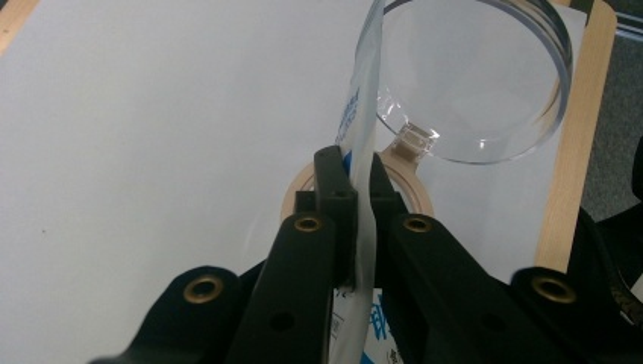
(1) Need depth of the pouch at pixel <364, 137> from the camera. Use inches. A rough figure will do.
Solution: 4
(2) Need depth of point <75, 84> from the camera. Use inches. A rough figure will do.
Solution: 12
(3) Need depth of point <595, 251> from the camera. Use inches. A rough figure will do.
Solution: 13
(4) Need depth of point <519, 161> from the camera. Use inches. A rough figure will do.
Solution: 11
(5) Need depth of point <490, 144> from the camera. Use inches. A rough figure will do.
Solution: 6
